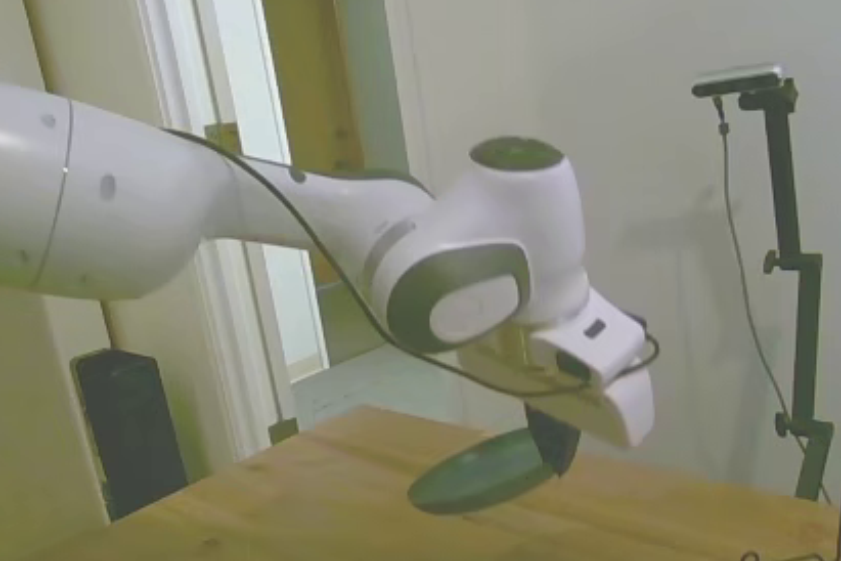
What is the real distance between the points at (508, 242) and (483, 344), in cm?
18.4
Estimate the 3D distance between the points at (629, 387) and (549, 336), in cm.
7.6
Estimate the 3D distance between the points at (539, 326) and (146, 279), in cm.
29.5
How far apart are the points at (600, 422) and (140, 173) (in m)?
0.41
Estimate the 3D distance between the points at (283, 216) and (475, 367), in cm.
24.8
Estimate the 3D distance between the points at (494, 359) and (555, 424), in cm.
8.2
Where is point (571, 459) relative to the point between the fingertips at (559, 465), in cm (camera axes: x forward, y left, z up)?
-0.8, -1.1, 0.7
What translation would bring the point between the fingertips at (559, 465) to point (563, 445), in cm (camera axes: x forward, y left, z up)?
-4.6, 0.1, 2.7
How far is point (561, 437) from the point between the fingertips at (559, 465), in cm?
6.3
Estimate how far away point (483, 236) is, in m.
0.56
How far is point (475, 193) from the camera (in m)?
0.56
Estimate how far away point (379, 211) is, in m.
0.60
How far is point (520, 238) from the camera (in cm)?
57.3
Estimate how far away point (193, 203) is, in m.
0.45
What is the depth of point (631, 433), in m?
0.65
